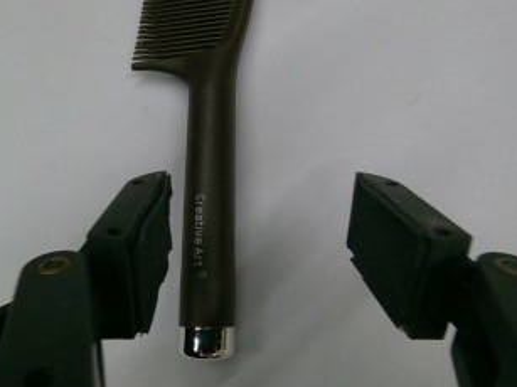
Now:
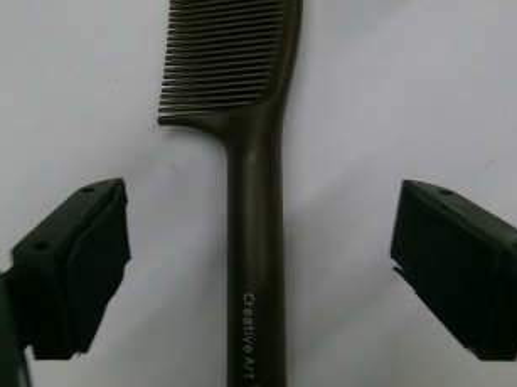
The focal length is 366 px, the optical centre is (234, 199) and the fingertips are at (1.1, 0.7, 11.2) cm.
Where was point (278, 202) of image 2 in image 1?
[232, 130]
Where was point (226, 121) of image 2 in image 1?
[189, 61]
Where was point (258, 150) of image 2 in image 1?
[215, 83]
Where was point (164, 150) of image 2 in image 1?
[137, 95]
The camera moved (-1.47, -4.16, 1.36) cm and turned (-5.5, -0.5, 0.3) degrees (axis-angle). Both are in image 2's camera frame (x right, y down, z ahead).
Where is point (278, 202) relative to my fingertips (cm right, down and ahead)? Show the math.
In image 1: (232, 130)
Lens distortion: small
Without the rotation = (232, 130) rotated by (5.5, 0.5, -0.3) degrees = (235, 93)
Parallax in y = 93 - 202 = -109 px
Pixels from centre = 93 - 199 = -106 px
Depth = (focal length * move down - pixels from centre * move ahead) / parallax = (366 * (-4.16) - (-106) * 1.36) / (-109) = (-1522.56 - (-144.16)) / (-109) = -1378.4 / (-109) = 12.6 cm
Right of the camera = (x - centre x) * depth / focal length = (278 - 234) * 12.6 / 366 = 1.5 cm
Down from the camera = (y - centre y) * depth / focal length = (202 - 199) * 12.6 / 366 = 0.1 cm
Offset = (right, down, depth) - fingertips = (1.5, 0.1, 12.6) - (1.1, 0.7, 11.2) = (0.4, -0.6, 1.4) cm
Between the fingers? no
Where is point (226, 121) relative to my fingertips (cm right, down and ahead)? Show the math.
In image 1: (189, 61)
Lens distortion: small
Without the rotation = (189, 61) rotated by (5.5, 0.5, -0.3) degrees = (190, 20)
Parallax in y = 20 - 121 = -101 px
Pixels from centre = 20 - 199 = -179 px
Depth = (focal length * move down - pixels from centre * move ahead) / parallax = (366 * (-4.16) - (-179) * 1.36) / (-101) = (-1522.56 - (-243.44)) / (-101) = -1279.12 / (-101) = 12.7 cm
Right of the camera = (x - centre x) * depth / focal length = (226 - 234) * 12.7 / 366 = -0.3 cm
Down from the camera = (y - centre y) * depth / focal length = (121 - 199) * 12.7 / 366 = -2.7 cm
Offset = (right, down, depth) - fingertips = (-0.3, -2.7, 12.7) - (1.1, 0.7, 11.2) = (-1.4, -3.4, 1.5) cm
Between the fingers? no
